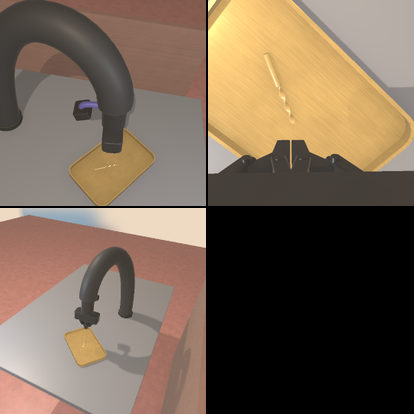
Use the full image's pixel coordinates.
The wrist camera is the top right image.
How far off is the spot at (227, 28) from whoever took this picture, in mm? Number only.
213

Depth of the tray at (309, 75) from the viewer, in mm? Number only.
233

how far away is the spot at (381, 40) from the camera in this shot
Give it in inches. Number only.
9.0

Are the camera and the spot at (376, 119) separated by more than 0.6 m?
No.

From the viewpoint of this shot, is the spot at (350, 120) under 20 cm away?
No.

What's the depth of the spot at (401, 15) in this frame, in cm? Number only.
22.2

